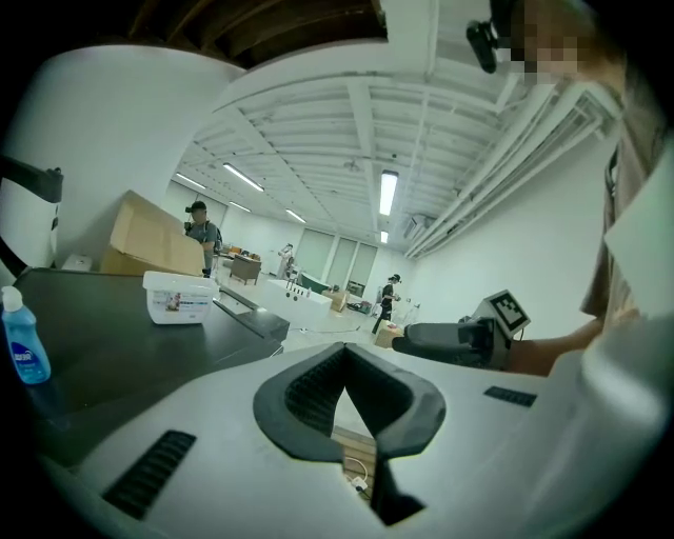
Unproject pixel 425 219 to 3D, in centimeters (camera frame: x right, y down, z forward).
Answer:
(168.8, -94.8, 285.4)

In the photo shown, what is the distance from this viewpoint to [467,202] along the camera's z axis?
4.984ft

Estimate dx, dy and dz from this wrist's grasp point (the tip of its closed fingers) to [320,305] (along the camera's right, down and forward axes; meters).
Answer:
(-0.397, 0.705, 2.945)

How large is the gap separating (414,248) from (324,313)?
9.467 feet

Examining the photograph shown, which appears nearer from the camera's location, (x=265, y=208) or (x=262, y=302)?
(x=262, y=302)

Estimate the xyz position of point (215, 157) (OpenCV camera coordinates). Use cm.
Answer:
(-291.8, -257.2, 268.5)

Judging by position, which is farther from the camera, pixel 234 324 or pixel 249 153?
pixel 249 153

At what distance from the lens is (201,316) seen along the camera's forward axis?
0.288 meters

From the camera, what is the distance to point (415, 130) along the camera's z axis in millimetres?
1211

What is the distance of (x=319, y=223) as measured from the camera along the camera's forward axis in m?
4.683

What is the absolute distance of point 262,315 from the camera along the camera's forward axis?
1.095 meters

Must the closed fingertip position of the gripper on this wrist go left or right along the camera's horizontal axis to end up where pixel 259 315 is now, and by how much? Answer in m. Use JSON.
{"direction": "left", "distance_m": 0.609}

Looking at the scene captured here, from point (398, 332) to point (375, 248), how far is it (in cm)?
284.0

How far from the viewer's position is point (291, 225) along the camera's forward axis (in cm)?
474.2

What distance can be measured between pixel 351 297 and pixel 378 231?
2.120m

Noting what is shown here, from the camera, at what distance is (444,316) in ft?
7.022

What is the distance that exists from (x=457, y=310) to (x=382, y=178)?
1.973 meters

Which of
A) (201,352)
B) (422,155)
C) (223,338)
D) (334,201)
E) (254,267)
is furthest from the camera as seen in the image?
(254,267)

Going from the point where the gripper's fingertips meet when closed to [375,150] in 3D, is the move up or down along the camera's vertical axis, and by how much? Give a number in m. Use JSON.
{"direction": "up", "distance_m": 1.517}

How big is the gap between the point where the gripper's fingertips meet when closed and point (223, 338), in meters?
0.338

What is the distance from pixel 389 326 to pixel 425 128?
2752mm

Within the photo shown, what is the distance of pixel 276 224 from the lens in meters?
4.802

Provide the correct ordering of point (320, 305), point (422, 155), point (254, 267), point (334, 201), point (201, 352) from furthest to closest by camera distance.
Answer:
point (254, 267) > point (334, 201) > point (320, 305) > point (422, 155) > point (201, 352)

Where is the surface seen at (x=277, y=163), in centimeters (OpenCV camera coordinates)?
(-118.1, -194.9, 255.8)

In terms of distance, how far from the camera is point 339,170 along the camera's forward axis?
95.68 inches

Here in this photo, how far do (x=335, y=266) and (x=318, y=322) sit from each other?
2.031 meters

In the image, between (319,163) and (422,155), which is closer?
(422,155)
